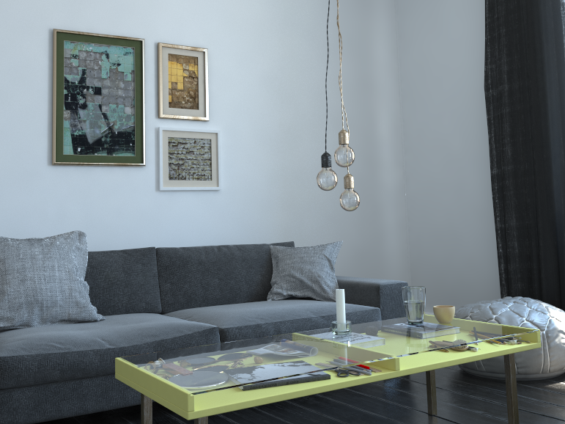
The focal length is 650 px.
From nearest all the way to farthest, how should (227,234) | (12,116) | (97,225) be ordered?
(12,116), (97,225), (227,234)

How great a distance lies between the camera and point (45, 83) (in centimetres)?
378

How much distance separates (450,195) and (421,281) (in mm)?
742

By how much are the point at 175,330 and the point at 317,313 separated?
762 mm

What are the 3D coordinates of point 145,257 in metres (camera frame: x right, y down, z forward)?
(-0.77, 0.25, 3.68)

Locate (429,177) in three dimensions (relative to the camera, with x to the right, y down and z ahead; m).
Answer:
(1.14, -0.27, 4.99)

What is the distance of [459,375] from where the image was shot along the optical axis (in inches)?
136

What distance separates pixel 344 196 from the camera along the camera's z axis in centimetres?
229

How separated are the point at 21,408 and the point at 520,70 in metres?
3.36

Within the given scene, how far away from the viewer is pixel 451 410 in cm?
284

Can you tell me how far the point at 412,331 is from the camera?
886 centimetres

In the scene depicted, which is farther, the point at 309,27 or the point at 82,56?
the point at 309,27

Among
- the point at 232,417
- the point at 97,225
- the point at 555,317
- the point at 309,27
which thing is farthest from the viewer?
the point at 309,27

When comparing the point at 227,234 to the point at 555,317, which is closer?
the point at 555,317

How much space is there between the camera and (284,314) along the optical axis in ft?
10.8

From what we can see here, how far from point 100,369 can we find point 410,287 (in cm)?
132

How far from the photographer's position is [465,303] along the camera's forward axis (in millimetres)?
4714

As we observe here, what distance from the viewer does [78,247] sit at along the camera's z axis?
3.36 m

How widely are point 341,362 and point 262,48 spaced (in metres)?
5.53

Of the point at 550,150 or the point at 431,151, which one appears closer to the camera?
the point at 550,150

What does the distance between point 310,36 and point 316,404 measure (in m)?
2.82

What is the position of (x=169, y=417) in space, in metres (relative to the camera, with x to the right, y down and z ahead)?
(-0.49, 0.89, 2.93)

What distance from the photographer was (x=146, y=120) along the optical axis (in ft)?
13.4
